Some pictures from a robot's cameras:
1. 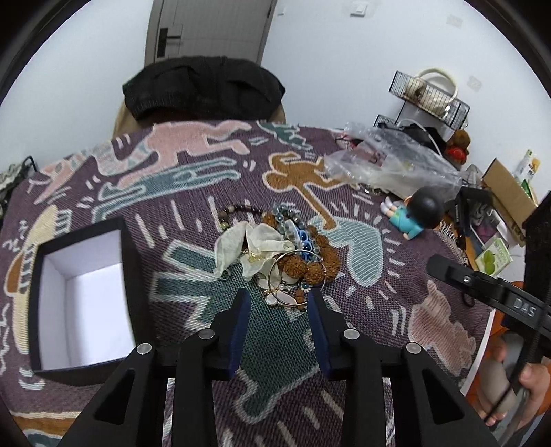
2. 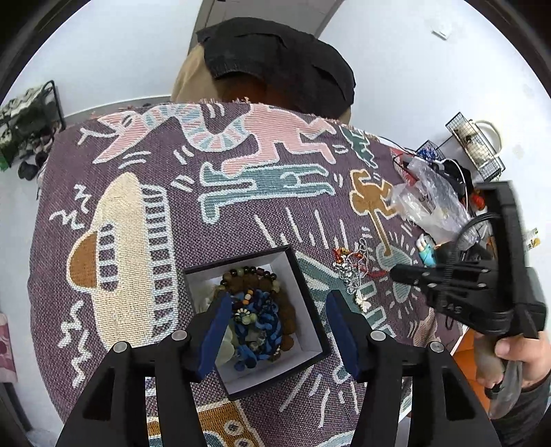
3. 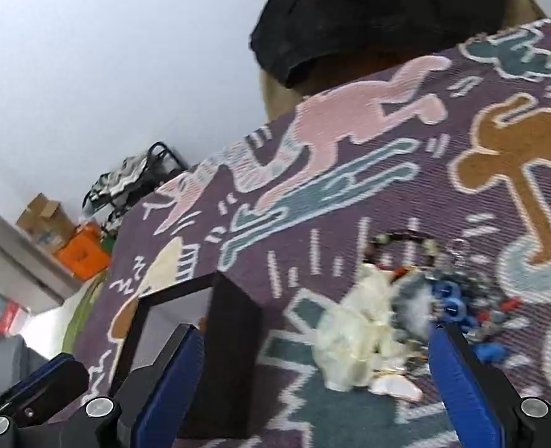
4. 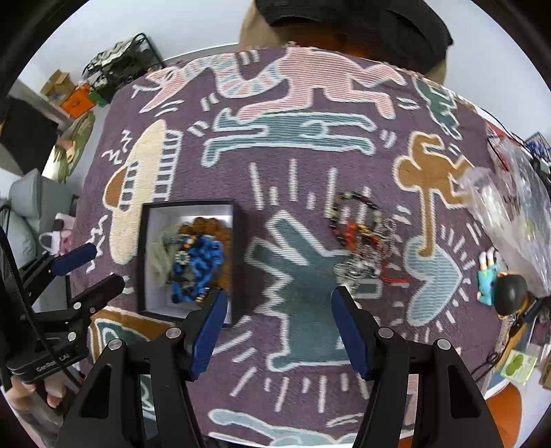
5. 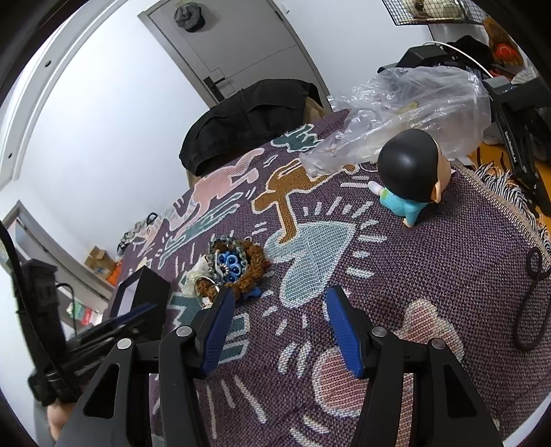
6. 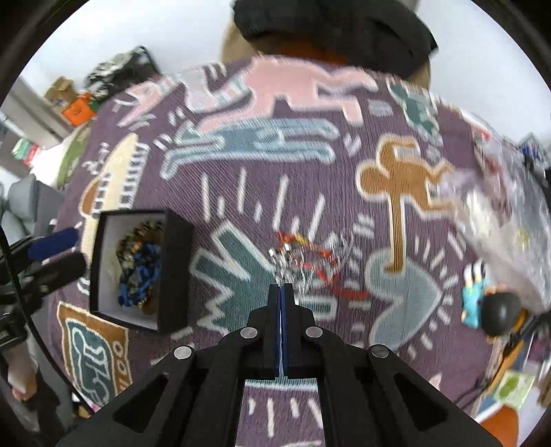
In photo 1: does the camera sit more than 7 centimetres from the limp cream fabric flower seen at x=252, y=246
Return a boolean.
true
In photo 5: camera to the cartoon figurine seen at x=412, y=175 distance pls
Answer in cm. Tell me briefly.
Around 13.2 centimetres.
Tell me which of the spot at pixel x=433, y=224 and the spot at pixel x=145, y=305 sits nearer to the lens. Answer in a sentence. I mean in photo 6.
The spot at pixel x=145, y=305 is closest.
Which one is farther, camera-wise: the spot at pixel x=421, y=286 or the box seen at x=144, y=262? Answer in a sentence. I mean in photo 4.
The spot at pixel x=421, y=286 is more distant.
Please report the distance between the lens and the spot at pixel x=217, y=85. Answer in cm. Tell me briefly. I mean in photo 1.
46.4 centimetres.
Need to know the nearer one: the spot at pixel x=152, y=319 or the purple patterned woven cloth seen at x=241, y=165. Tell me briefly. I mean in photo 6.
Closer: the spot at pixel x=152, y=319
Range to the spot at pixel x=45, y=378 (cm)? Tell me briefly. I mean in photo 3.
Depth: 15.5 centimetres.
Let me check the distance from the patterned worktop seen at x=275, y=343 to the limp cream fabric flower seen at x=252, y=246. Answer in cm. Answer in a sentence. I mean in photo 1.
The distance is about 8.6 centimetres.
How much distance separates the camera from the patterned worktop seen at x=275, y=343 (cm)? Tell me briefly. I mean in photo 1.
Roughly 16.1 centimetres from the viewpoint.
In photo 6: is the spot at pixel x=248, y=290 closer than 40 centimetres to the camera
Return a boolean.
true
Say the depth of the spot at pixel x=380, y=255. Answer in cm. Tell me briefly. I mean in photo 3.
Close to 29.0 centimetres.
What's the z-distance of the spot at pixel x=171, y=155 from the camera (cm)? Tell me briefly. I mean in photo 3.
Maybe 200.6 centimetres.
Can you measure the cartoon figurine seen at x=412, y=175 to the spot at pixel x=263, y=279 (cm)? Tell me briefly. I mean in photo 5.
Looks like 18.2 centimetres.
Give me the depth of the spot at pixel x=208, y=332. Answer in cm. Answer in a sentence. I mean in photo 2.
That's 8.2 centimetres.
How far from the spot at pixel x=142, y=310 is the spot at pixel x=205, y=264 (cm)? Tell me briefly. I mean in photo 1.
About 8.0 centimetres.
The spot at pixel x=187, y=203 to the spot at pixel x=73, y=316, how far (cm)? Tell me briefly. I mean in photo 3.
Around 239.8 centimetres.
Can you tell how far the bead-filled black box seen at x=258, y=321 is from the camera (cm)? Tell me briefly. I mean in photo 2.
Estimated at 19.0 centimetres.
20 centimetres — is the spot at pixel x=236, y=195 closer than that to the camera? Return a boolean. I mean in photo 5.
false
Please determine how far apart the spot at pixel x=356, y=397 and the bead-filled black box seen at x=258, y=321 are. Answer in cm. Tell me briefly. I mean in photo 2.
About 18.8 centimetres.
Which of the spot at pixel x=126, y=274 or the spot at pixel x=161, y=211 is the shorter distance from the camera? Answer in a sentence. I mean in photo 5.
That's the spot at pixel x=126, y=274.
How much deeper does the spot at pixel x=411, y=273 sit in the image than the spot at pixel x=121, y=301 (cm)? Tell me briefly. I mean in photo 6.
About 2.9 centimetres.
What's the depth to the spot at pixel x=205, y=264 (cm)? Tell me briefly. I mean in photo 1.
Roughly 19.6 centimetres.
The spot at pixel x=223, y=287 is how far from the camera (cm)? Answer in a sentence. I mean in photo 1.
It's roughly 18.5 centimetres from the lens.
